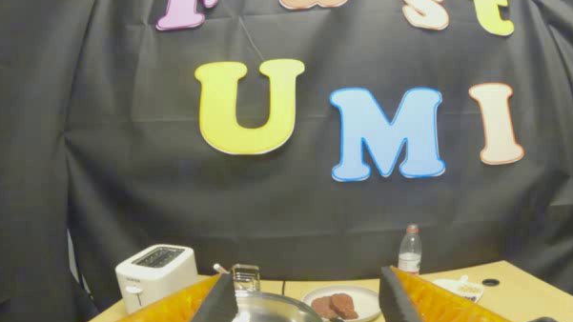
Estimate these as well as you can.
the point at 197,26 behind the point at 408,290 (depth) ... 85.0 cm.
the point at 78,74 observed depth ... 93.9 cm.
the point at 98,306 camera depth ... 93.7 cm.
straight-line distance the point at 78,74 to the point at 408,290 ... 126.8 cm.
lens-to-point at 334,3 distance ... 96.8 cm.
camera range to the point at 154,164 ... 92.7 cm.
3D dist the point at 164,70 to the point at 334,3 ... 66.9 cm.
